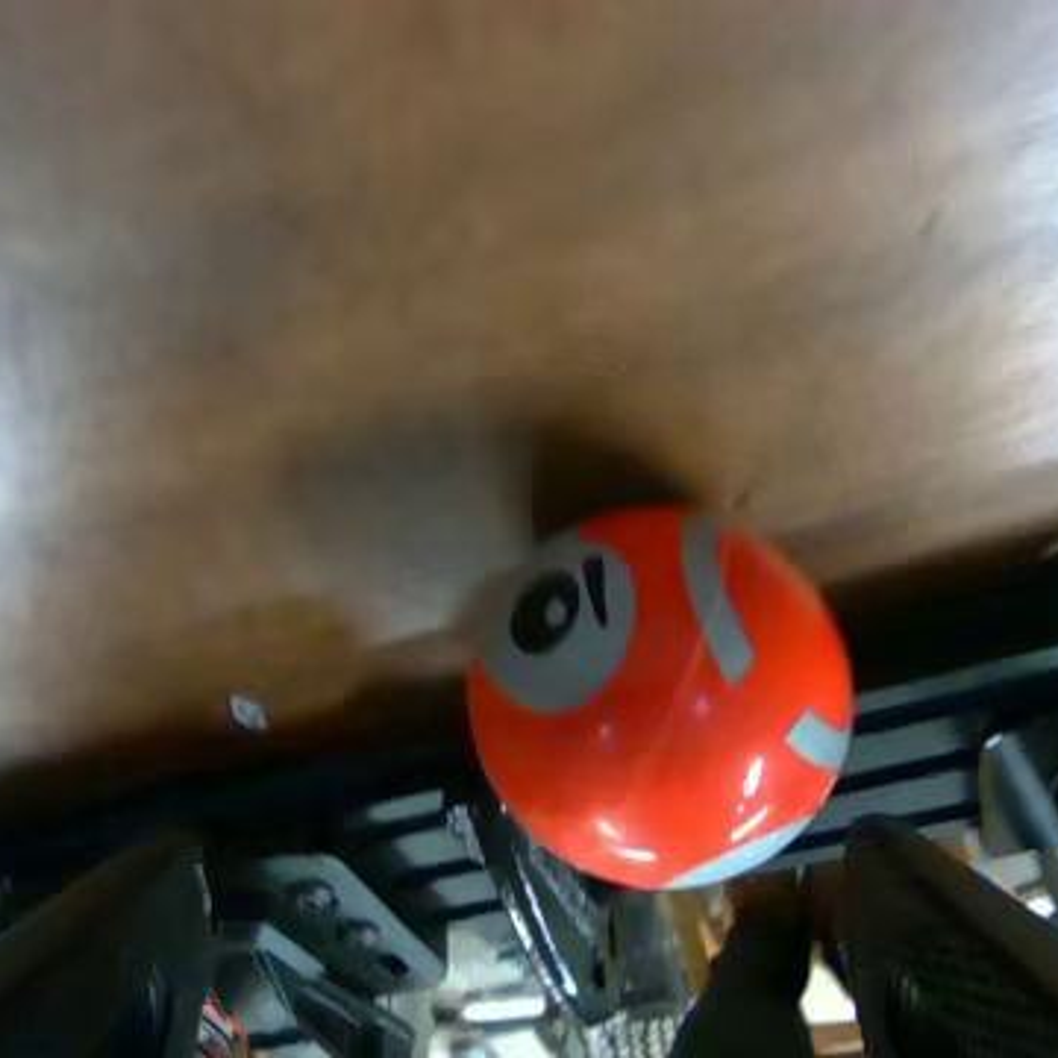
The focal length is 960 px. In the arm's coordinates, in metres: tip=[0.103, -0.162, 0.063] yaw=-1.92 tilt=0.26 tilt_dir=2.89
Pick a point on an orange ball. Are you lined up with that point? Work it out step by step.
Orange ball: at (659, 677)
Where the gripper would land: (522, 431)
Gap right in the picture ~ 0.017 m
Gap up in the picture ~ -0.006 m
Picture right, in the arm's axes = (cos(yaw), sin(yaw)) = (cos(-1.92), sin(-1.92)) = (-0.342, -0.940)
Picture up, in the arm's axes = (-sin(yaw), cos(yaw)) = (0.940, -0.342)
Move = gap right * picture right + gap up * picture up = 0.017 * (-0.342, -0.940) + (-0.006) * (0.940, -0.342) = (-0.011, -0.014) m
Target = tip + move = (0.103, -0.162) + (-0.011, -0.014) = (0.092, -0.176) m
Distance to move = sqrt((-0.011)**2 + (-0.014)**2) = 0.018 m
Lined up (within 0.02 m)? 0.018 < 0.02, so yes
